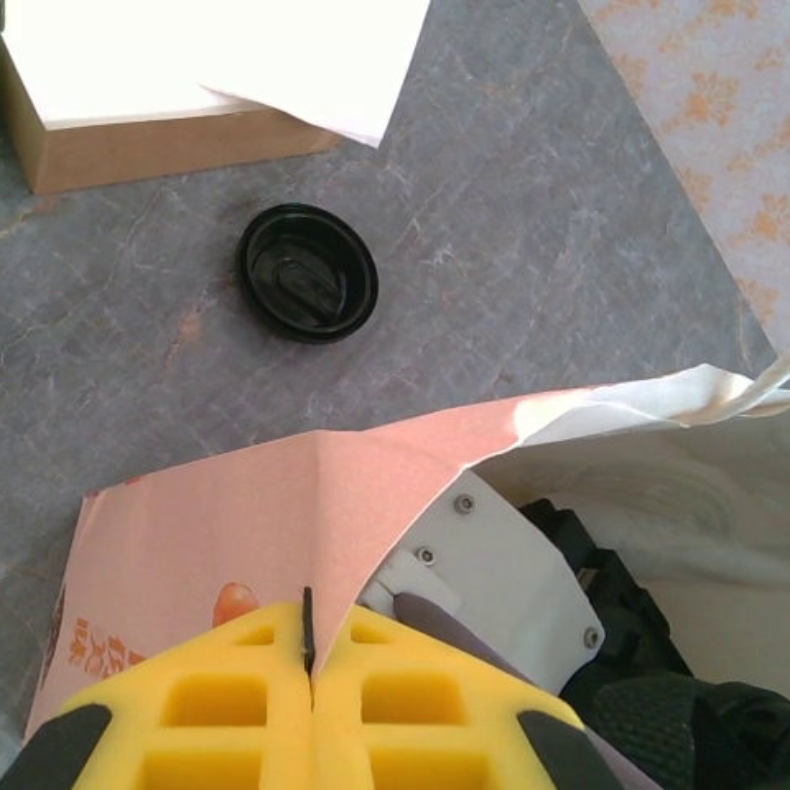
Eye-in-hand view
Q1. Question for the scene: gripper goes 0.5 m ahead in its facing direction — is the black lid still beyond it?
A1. No.

